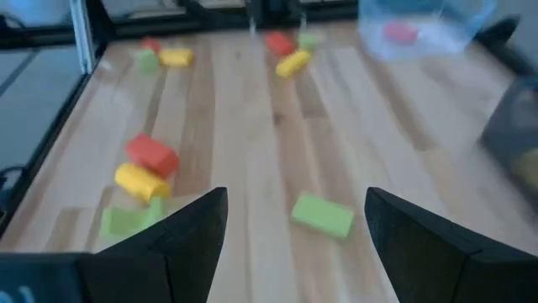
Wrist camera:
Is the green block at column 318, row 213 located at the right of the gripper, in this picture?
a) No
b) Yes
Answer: b)
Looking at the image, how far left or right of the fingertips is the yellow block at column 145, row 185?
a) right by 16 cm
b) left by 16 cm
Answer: b)
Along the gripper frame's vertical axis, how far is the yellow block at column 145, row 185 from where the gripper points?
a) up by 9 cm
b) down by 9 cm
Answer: b)
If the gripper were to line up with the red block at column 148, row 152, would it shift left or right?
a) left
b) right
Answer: a)
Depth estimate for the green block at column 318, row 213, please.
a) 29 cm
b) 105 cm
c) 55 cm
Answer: a)
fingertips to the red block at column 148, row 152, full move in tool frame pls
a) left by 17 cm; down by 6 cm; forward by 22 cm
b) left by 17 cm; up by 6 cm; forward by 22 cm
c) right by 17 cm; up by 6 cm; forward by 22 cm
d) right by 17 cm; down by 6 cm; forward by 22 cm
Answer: a)
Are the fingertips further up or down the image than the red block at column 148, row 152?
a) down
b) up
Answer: a)
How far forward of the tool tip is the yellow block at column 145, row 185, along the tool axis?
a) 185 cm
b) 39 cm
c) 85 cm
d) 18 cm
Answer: d)
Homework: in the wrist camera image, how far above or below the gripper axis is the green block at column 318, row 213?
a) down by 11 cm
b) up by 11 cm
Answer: a)
